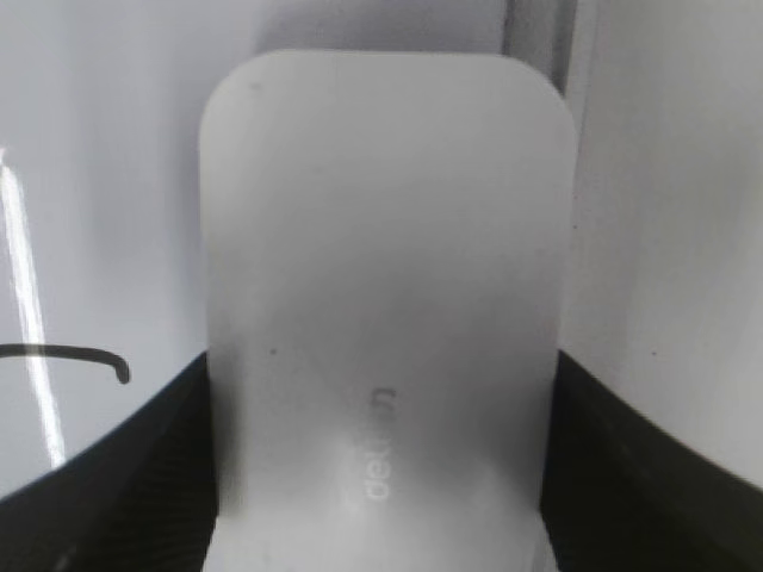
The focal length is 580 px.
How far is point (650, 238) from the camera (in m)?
0.14
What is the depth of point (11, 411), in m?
0.15
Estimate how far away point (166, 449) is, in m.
0.08
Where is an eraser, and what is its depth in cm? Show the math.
Pixel: (382, 274)
Opposite edges: (209, 286), (558, 286)
Size in the image = 558 - 209 = 349 px
Physical size ≈ 5.8 cm
Distance from the camera = focal length · physical size / size in the image = 580 · 5.8 / 349 = 9.6 cm
